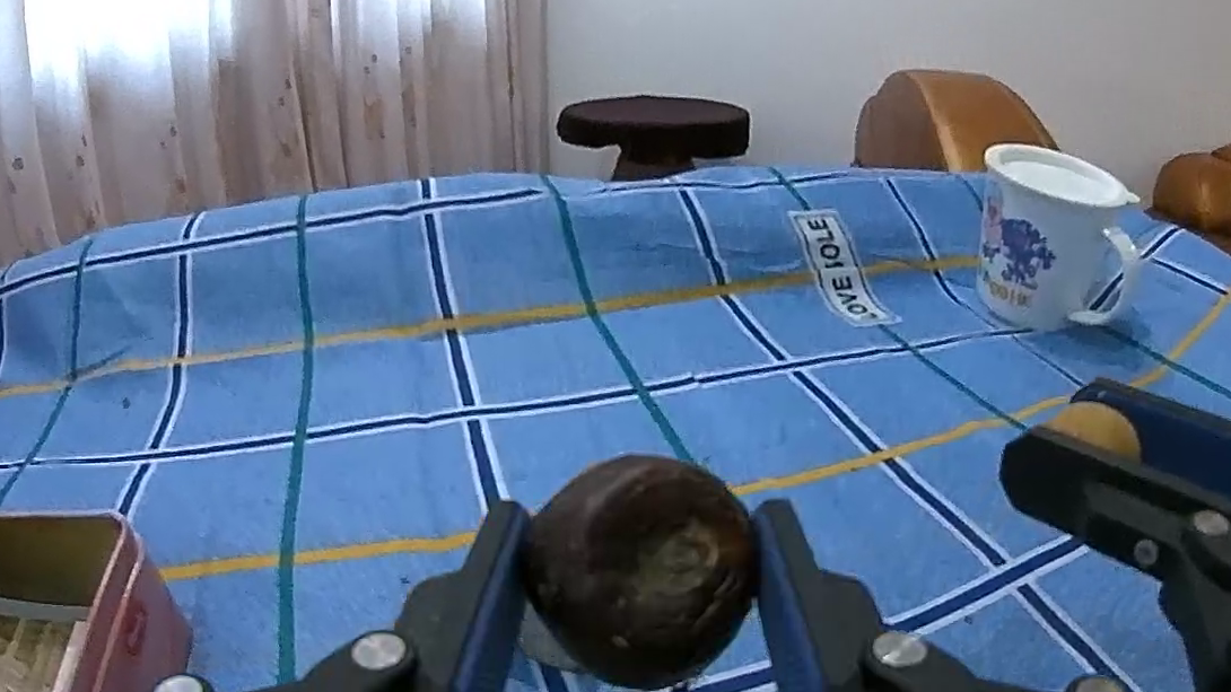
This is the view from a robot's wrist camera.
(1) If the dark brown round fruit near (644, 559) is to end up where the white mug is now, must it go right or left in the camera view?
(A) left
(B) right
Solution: (B)
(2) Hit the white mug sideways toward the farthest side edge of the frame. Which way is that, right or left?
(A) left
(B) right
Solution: (A)
